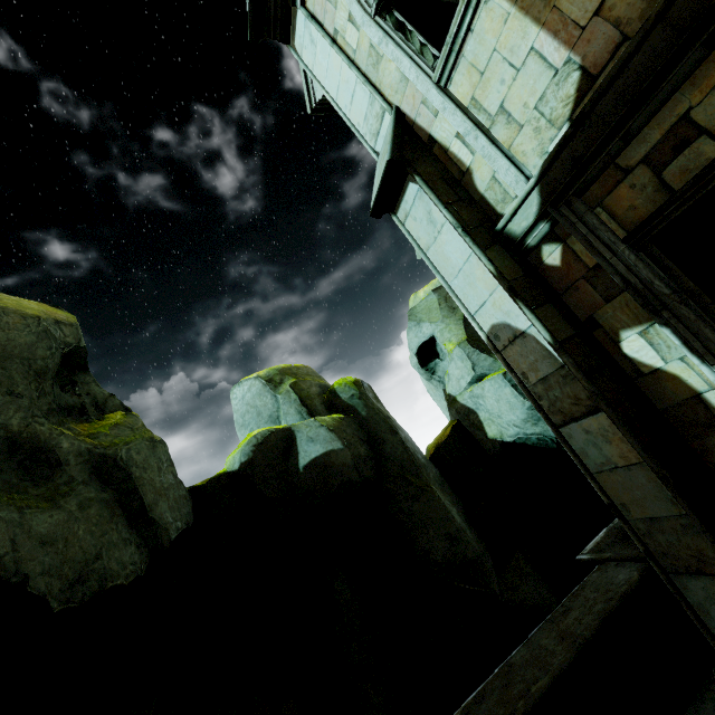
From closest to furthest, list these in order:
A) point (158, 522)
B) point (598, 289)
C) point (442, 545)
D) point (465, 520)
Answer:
point (598, 289)
point (158, 522)
point (442, 545)
point (465, 520)

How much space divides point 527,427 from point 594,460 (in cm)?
326

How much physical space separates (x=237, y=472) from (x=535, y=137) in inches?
263

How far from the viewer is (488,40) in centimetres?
378

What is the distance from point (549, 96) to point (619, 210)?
1317 mm

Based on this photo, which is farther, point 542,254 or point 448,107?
point 448,107

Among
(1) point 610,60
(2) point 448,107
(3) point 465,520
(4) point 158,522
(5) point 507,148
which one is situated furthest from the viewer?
(3) point 465,520

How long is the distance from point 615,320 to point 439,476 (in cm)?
528

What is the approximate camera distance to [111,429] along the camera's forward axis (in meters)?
5.22

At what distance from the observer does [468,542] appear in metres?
6.21

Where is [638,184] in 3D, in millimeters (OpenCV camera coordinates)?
(2458, -1510, 3127)

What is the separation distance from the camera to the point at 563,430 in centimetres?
405

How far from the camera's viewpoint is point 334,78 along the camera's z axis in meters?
6.11

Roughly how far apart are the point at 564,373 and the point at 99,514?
18.5 feet

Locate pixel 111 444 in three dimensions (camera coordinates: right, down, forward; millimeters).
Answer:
(-3402, 1196, 4938)

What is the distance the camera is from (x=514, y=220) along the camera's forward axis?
4.04 m

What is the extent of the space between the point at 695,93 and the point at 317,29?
19.0 feet

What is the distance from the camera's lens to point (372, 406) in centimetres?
779

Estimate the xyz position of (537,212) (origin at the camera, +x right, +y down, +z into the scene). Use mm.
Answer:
(1908, -1530, 3781)

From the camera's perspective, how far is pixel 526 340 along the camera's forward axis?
4.05 meters

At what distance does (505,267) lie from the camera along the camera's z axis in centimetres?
409

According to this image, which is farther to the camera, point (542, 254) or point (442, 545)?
point (442, 545)
